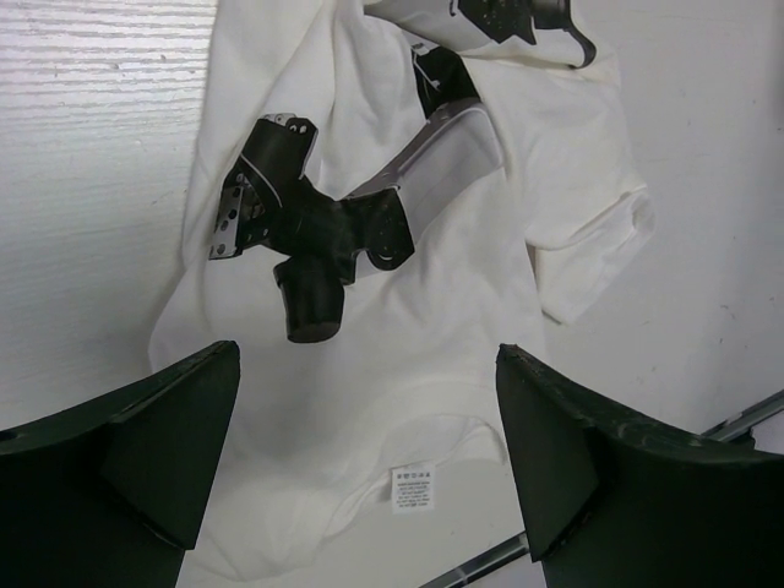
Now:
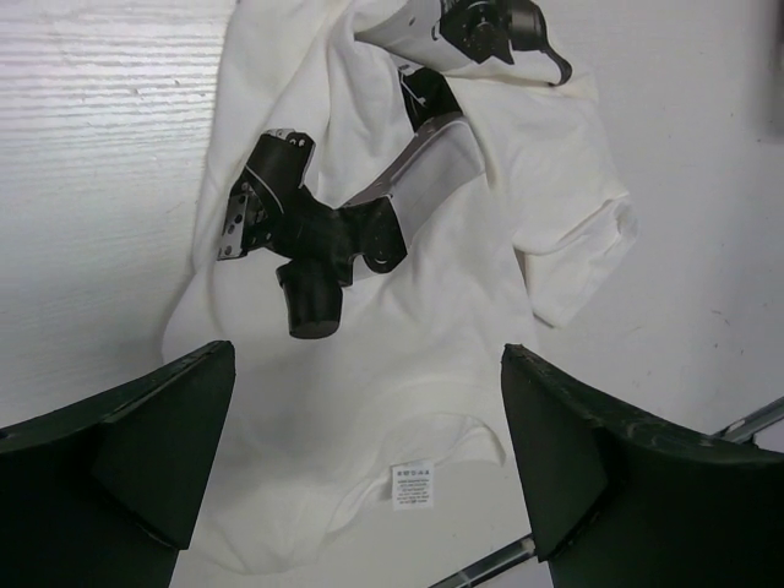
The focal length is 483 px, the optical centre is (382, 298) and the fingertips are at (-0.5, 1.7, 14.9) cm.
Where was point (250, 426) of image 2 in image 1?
[242, 429]
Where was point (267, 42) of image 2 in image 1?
[265, 13]
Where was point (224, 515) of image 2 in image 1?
[213, 519]
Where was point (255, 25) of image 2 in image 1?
out of view
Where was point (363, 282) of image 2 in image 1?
[366, 279]
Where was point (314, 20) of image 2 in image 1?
out of view
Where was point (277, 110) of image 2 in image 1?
[276, 92]
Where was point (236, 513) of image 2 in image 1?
[226, 518]
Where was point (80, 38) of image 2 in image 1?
[50, 3]
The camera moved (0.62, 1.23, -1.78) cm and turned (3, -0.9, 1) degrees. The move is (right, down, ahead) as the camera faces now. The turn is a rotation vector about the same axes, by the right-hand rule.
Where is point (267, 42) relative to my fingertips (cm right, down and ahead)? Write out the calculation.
Match in image 1: (265, 13)
Lens distortion: small
Without the rotation = (265, 13) rotated by (-3, 0.9, -1) degrees = (272, 49)
Shift in y = 49 − 42 = 7 px, too small to triangulate
Depth by eye ≈ 21.9 cm
Right of the camera ≈ -5.3 cm
Down from the camera ≈ -11.8 cm
Offset = (right, down, depth) − fingertips = (-5.3, -11.8, 21.9) − (-0.5, 1.7, 14.9) = (-4.8, -13.5, 7.0) cm
Between the fingers? no
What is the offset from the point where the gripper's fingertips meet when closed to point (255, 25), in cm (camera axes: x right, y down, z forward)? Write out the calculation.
Match in image 1: out of view, so can't triangulate
Depth by eye ≈ 21.8 cm
Right of the camera ≈ -5.8 cm
Down from the camera ≈ -12.5 cm
Offset = (right, down, depth) − fingertips = (-5.8, -12.5, 21.8) − (-0.5, 1.7, 14.9) = (-5.3, -14.2, 6.9) cm
Between the fingers? no
